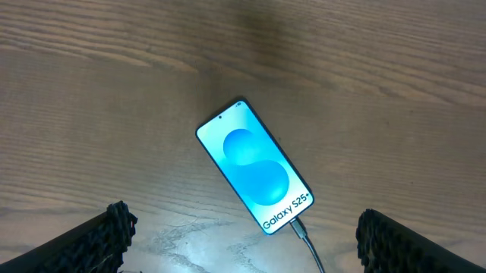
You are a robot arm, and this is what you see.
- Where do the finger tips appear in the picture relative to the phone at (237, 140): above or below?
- below
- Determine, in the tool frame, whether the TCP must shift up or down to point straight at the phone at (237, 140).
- down
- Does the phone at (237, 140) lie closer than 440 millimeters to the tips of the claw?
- yes
